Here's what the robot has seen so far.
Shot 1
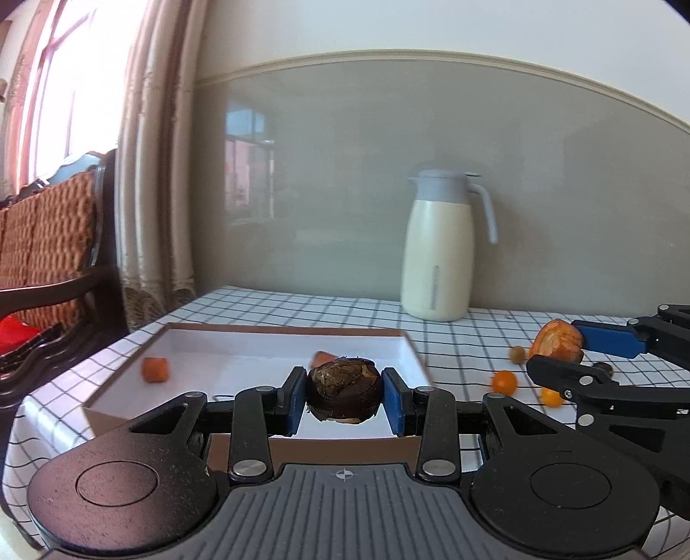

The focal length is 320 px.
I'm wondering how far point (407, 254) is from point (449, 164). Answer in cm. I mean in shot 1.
approx. 22.5 centimeters
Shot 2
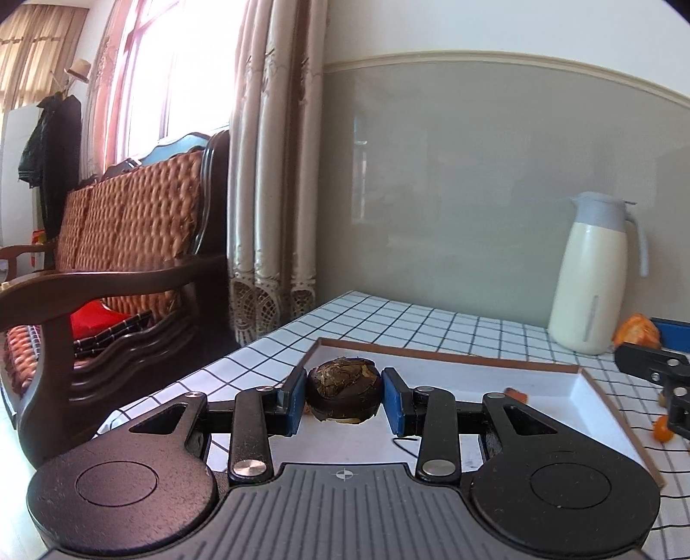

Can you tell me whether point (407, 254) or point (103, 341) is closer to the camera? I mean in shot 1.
point (407, 254)
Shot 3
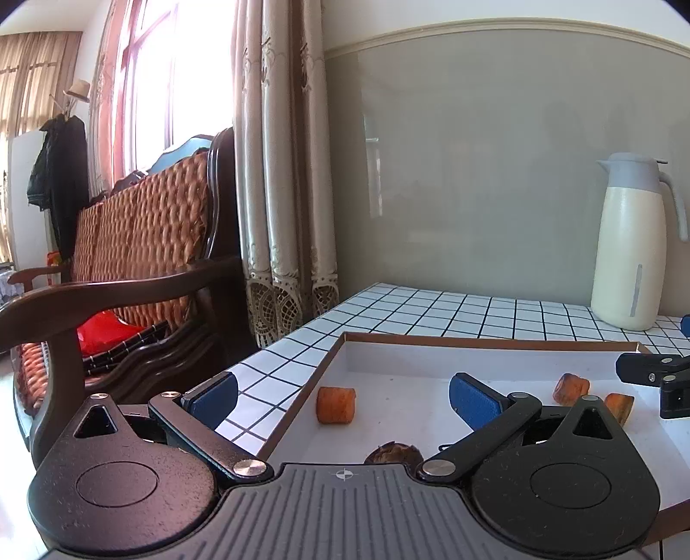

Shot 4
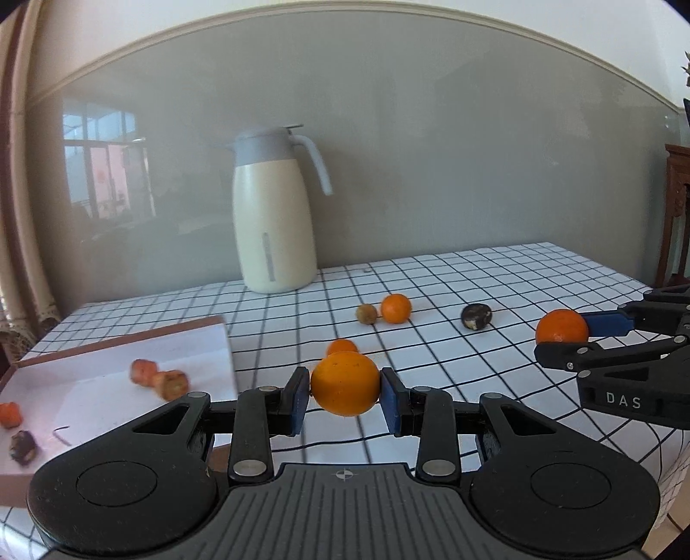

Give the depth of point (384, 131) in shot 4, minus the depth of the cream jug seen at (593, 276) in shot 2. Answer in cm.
16.4 centimeters
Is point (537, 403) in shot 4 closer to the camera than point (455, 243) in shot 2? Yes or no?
yes
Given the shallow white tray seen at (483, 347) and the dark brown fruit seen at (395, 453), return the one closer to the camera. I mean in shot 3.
the dark brown fruit
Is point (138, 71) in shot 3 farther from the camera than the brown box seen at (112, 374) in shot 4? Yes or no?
yes
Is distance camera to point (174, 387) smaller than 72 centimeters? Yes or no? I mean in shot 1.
yes
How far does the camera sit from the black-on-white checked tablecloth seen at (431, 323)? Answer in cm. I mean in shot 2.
approx. 56.9 centimeters
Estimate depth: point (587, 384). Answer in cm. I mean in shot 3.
approx. 22.0 centimeters
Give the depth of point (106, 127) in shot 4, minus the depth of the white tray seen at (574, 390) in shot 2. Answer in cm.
16.2 centimeters
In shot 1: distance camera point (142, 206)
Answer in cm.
approx. 62.1 centimeters
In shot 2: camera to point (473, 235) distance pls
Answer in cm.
approx. 60.8 centimeters
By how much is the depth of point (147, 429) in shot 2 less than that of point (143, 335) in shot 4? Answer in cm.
25.9 centimeters
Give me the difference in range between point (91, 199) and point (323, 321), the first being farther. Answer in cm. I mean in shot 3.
approx. 95.6 centimeters
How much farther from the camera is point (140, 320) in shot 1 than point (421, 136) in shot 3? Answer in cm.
12.5 centimeters
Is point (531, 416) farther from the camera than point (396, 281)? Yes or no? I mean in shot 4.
no
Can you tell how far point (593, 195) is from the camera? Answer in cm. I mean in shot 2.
approx. 39.7 centimeters
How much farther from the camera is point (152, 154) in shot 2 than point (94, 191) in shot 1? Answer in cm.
26.6 centimeters
